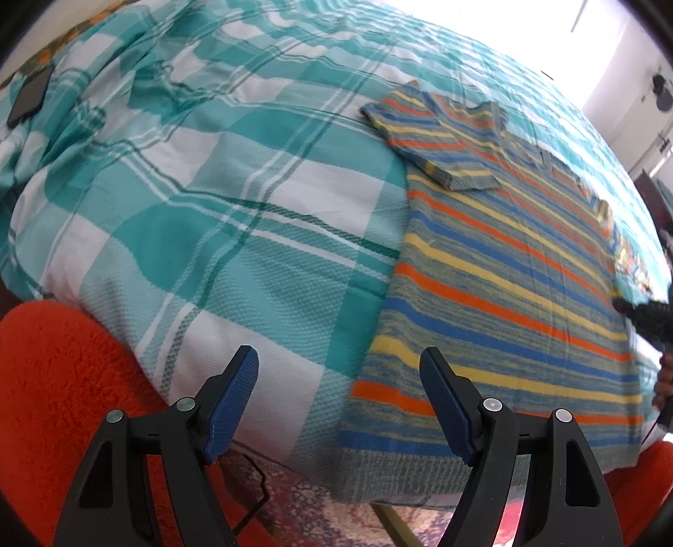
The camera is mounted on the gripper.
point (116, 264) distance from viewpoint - 5.2 inches.
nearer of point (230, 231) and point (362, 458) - Point (362, 458).
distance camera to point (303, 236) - 7.4 inches.
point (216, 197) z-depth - 7.8 inches.
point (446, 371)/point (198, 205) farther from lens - Point (198, 205).
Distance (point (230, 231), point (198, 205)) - 1.7 inches.
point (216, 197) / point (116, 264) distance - 3.9 inches.
